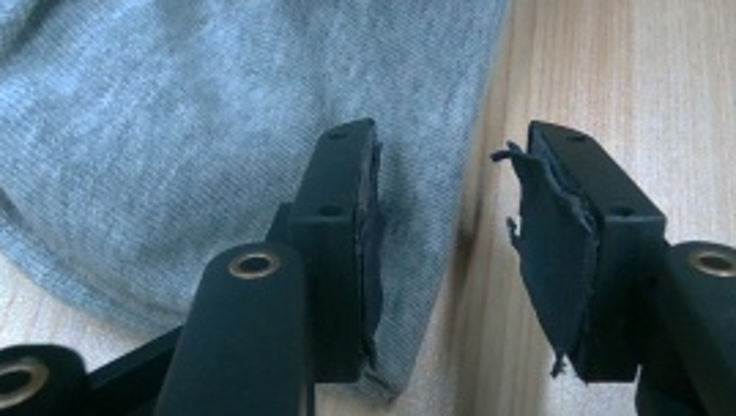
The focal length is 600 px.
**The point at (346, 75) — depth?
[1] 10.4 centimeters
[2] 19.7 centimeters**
[1] 10.4 centimeters

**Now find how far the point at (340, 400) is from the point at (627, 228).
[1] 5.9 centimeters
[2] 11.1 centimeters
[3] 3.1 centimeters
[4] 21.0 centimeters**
[1] 5.9 centimeters

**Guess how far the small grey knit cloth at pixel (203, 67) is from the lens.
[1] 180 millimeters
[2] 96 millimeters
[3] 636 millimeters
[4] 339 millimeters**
[2] 96 millimeters

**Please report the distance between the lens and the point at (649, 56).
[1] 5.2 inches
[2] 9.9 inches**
[1] 5.2 inches

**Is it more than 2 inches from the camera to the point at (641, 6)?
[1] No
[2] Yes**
[2] Yes

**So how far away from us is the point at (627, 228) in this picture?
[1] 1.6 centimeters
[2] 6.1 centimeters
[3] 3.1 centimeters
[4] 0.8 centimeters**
[2] 6.1 centimeters

